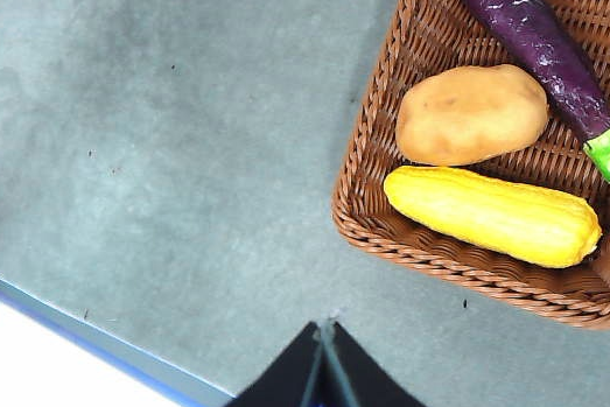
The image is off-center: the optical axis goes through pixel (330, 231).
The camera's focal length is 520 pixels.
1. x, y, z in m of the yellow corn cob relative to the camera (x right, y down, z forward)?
(0.123, -0.003, 0.305)
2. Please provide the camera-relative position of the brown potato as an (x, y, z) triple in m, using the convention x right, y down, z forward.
(0.081, -0.068, 0.311)
